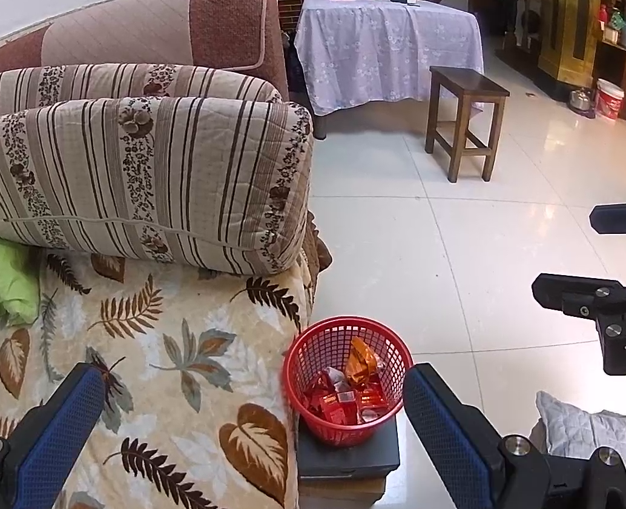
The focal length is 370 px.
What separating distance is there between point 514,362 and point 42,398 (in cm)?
124.0

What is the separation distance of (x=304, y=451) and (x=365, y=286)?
0.712 meters

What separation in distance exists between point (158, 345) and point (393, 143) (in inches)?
70.55

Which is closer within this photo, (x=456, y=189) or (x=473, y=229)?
(x=473, y=229)

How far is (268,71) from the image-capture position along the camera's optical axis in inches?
29.08

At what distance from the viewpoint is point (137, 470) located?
0.437 metres

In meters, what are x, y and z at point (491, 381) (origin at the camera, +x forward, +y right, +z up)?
(0.977, 0.547, -0.368)

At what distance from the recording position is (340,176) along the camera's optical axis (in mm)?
1787

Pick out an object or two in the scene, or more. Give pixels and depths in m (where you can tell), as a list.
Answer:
- wooden stool (465,118): 1.526 m
- red mesh basket (347,383)
- cloth-covered table (384,45): 1.703 m

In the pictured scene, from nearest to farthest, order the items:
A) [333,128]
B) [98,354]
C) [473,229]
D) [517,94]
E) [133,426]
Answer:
[133,426]
[98,354]
[473,229]
[333,128]
[517,94]

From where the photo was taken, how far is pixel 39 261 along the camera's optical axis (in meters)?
0.767

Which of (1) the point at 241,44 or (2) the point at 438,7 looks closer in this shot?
(1) the point at 241,44

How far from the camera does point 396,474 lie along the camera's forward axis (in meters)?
0.798

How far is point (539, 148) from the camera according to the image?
207.3 cm

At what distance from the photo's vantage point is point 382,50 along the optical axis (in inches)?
67.93

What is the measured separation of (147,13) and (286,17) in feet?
7.871

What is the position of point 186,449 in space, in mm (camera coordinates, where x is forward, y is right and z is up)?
(466, -175, -286)

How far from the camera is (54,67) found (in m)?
0.601
